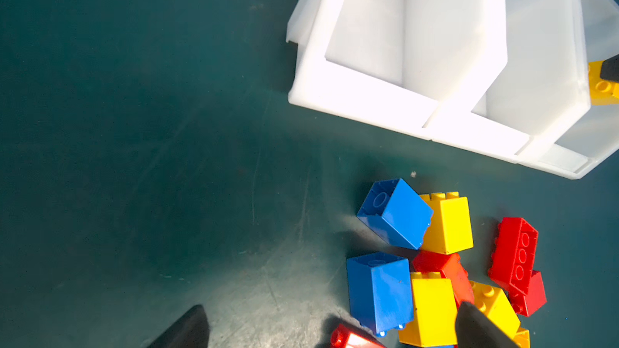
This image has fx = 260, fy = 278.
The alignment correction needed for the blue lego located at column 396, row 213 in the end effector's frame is 0.046 metres right and 0.024 metres down.
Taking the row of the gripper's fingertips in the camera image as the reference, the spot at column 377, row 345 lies below it.
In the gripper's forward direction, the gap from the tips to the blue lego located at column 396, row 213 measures 0.081 metres.
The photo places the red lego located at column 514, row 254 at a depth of 0.249 metres.
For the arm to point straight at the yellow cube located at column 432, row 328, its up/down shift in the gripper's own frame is 0.086 metres down.
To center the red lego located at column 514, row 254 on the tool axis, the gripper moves 0.178 metres right and 0.102 metres down.
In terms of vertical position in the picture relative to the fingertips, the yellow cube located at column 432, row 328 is further down.
